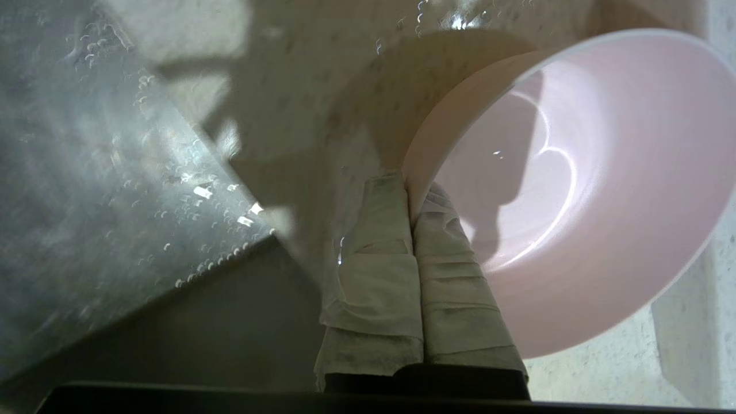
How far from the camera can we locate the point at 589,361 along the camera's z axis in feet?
0.77

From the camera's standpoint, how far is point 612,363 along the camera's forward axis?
0.23 meters

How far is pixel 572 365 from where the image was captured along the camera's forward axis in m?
0.23

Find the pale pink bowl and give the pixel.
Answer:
(575, 195)

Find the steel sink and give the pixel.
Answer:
(104,190)
